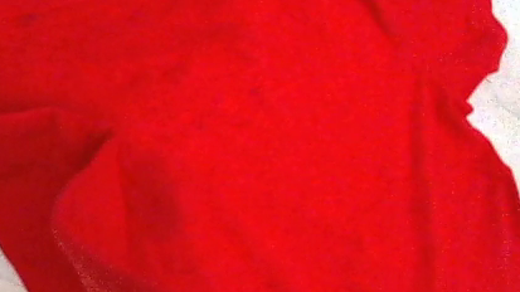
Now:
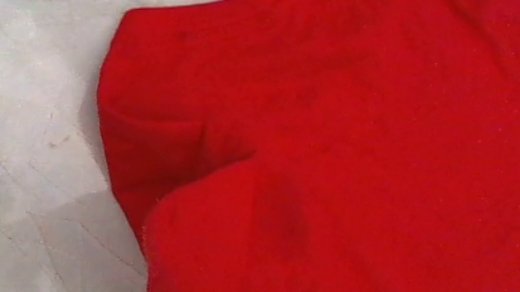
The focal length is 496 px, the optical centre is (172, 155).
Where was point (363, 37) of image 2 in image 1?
[233, 6]
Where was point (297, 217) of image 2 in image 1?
[169, 200]
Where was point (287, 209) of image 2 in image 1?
[158, 193]
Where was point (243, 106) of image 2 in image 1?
[102, 91]
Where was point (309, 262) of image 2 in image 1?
[184, 244]
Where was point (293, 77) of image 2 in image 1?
[158, 55]
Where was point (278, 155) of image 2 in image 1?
[145, 138]
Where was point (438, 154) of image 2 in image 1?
[318, 120]
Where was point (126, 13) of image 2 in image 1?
out of view
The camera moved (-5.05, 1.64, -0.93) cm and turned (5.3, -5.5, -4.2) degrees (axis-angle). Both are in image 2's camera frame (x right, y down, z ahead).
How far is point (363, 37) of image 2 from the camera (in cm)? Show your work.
In image 1: (233, 6)
Lens distortion: small
Without the rotation = (233, 6) rotated by (-5.3, 5.5, 4.2) degrees = (289, 59)
Shift in x = 289 - 363 = -74 px
Pixels from centre = 289 - 172 = 117 px
Depth = (focal length * move right - pixels from centre * move ahead) / shift = (496 * (-5.05) - 117 * (-0.93)) / (-74) = (-2504.8 - (-108.81)) / (-74) = -2395.99 / (-74) = 32.4 cm
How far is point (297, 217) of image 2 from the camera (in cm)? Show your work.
In image 1: (169, 200)
Lens distortion: small
Without the rotation = (169, 200) rotated by (-5.3, 5.5, 4.2) degrees = (212, 248)
Shift in x = 212 - 297 = -85 px
Pixels from centre = 212 - 172 = 40 px
Depth = (focal length * move right - pixels from centre * move ahead) / shift = (496 * (-5.05) - 40 * (-0.93)) / (-85) = (-2504.8 - (-37.2)) / (-85) = -2467.6 / (-85) = 29.0 cm
